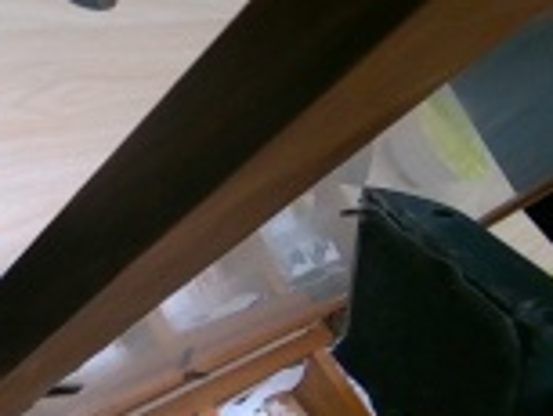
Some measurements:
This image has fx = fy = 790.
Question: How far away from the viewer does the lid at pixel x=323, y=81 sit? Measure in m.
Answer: 0.064 m

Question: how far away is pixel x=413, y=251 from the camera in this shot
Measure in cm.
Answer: 9.0 cm

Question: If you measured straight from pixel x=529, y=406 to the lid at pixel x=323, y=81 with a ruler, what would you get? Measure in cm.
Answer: 3.6 cm

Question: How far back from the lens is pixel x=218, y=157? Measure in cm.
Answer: 7.0 cm

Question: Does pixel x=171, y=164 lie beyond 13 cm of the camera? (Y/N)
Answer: N

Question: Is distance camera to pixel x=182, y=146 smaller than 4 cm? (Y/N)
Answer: N

